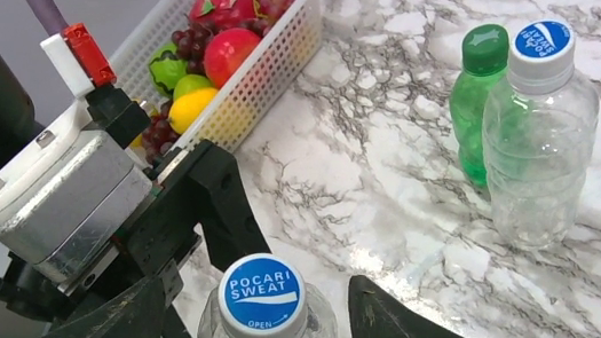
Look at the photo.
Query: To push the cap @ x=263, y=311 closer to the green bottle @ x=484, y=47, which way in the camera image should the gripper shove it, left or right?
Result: right
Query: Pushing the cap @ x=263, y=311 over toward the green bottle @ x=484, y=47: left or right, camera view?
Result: right
